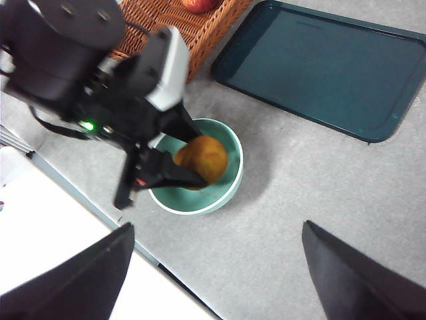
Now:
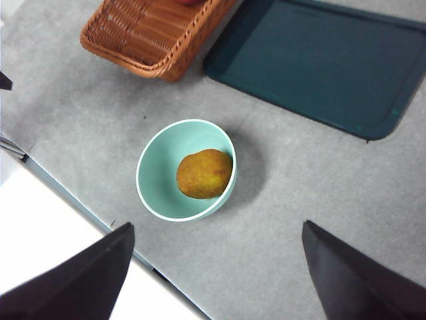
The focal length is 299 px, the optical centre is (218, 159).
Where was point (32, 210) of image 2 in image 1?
[40, 205]
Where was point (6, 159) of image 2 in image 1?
[12, 155]
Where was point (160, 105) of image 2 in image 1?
hidden
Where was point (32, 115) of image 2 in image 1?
[43, 114]
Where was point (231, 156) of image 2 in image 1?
[238, 155]
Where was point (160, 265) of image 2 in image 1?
[166, 259]
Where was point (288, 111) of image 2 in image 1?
[293, 114]
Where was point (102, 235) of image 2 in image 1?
[108, 230]
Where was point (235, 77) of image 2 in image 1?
[242, 81]
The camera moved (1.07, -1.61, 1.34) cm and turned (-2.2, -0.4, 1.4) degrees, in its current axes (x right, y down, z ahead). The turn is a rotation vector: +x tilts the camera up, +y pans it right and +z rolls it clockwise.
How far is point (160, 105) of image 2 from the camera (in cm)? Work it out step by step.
In image 1: hidden, so can't triangulate
Depth ≈ 44.7 cm
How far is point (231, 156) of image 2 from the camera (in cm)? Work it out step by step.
In image 1: (238, 155)
Lens distortion: small
Without the rotation = (238, 155) rotated by (2.2, 0.4, -1.4) degrees = (240, 143)
Parallax in y = 143 - 156 = -13 px
Pixels from centre = 143 - 159 = -16 px
Depth = (focal length · move down - pixels from centre · move ahead) / parallax = (299 · (-1.61) - (-16) · 1.34) / (-13) = (-481.39 - (-21.44)) / (-13) = -459.95 / (-13) = 35.4 cm
